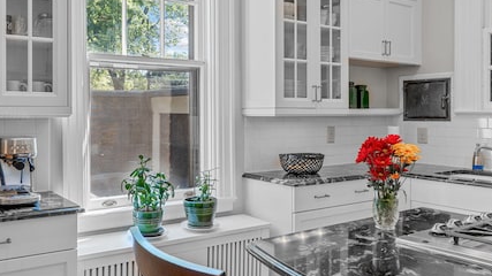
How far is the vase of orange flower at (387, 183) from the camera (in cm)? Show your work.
Endpoints: (408, 142), (379, 230)
Physical span ≈ 32.2 cm
Span in pixels = √((408 − 379)² + (230 − 142)²) = 93 px
Focal length ≈ 470 px
Depth = focal length × physical span / span in pixels = 470 × 32.2 / 93 = 162.7 cm
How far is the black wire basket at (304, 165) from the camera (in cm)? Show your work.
Endpoints: (279, 160), (324, 160)
Physical span ≈ 30.2 cm
Span in pixels = 324 − 279 = 45 px
Depth = focal length × physical span / span in pixels = 470 × 30.2 / 45 = 315.4 cm
